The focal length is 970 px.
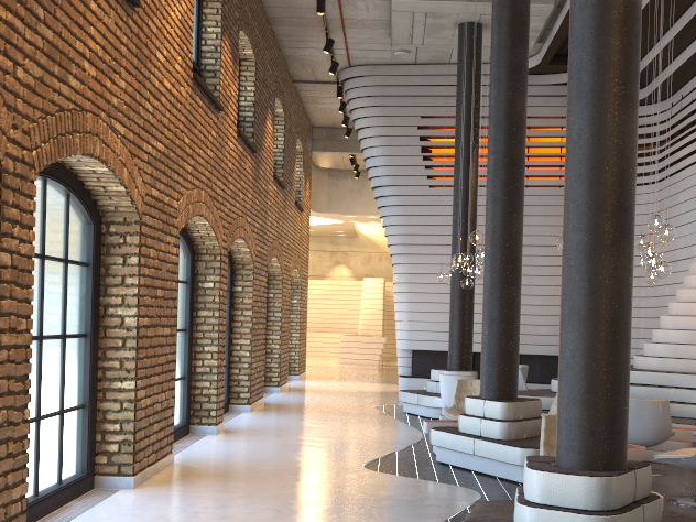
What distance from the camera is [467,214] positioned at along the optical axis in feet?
48.4

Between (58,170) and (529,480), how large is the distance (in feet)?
13.5

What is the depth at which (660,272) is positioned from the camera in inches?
352

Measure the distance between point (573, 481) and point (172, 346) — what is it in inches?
212

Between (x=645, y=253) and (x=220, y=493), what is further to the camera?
(x=645, y=253)

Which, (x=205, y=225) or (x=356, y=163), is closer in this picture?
(x=205, y=225)

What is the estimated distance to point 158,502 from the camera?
741 centimetres

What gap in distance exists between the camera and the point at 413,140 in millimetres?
18090

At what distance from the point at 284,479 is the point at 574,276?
440 centimetres

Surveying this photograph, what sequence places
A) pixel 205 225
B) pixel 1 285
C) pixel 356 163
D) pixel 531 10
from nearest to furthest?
pixel 1 285 → pixel 205 225 → pixel 531 10 → pixel 356 163

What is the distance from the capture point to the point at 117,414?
26.3 feet

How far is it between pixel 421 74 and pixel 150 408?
11.0 m

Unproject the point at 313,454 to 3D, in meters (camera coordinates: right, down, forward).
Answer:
(-0.37, 2.05, 10.23)

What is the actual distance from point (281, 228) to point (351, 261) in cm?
2076

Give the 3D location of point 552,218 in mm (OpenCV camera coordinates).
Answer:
(3686, -762, 17442)

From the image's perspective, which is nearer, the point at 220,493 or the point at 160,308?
the point at 220,493

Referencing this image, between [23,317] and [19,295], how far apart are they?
0.18m

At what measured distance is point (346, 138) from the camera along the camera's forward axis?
24.3 metres

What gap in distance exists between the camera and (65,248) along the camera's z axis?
741 centimetres

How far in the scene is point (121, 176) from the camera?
296 inches

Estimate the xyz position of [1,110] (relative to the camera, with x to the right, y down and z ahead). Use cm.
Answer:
(-182, -79, 529)

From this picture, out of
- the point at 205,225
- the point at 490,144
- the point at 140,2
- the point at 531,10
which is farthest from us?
the point at 531,10

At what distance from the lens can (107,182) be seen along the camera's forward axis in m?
7.56
